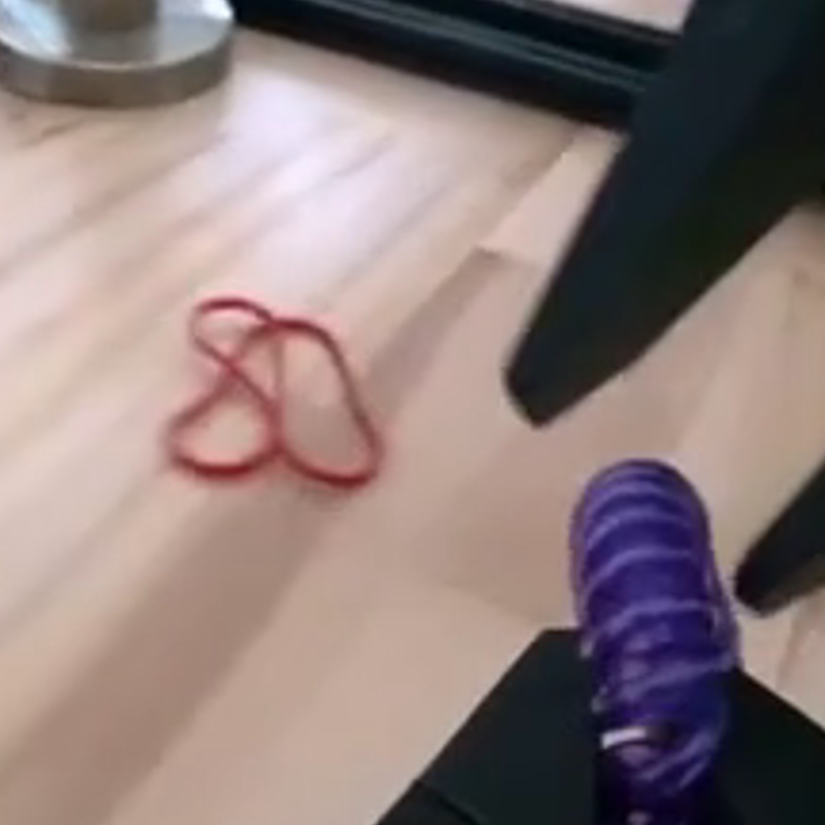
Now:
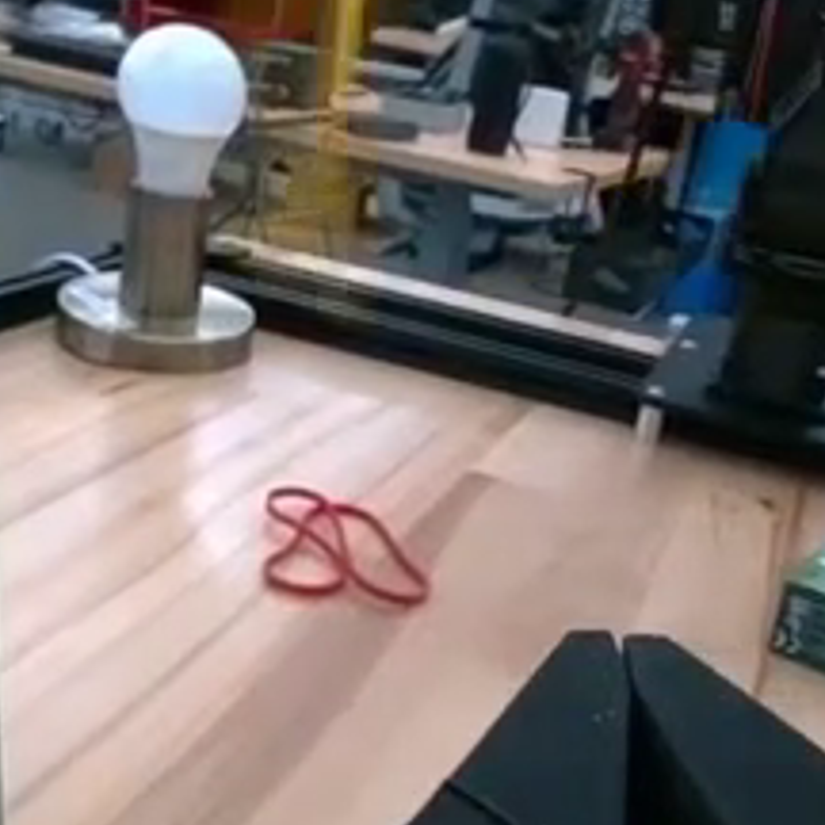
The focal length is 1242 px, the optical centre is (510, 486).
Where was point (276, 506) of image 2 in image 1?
[203, 328]
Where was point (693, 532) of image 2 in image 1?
[762, 333]
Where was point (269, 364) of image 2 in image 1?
[251, 86]
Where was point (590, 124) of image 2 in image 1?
out of view
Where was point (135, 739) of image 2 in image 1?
out of view
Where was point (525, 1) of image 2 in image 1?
out of view
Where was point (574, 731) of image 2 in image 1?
on the gripper
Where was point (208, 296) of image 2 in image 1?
out of view
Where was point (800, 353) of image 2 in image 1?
out of view
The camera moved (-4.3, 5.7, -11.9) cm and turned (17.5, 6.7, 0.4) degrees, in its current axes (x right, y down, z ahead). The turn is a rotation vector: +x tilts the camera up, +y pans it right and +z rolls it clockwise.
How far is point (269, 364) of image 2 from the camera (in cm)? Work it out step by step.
Same point in image 1: (251, 86)
Lens distortion: small
Without the rotation = (251, 86) rotated by (-17.5, -6.7, -0.4) degrees = (109, 475)
Parallax in x = 109 - 269 = -160 px
Pixels from centre = 109 - 510 = -401 px
Depth = (focal length * move right - pixels from centre * move ahead) / parallax = (1242 * (-4.3) - (-401) * (-11.9)) / (-160) = (-5340.6 - 4771.9) / (-160) = -10112.5 / (-160) = 63.2 cm
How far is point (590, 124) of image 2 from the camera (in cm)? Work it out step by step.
Same point in image 1: out of view, so can't triangulate
Depth: about 220.3 cm
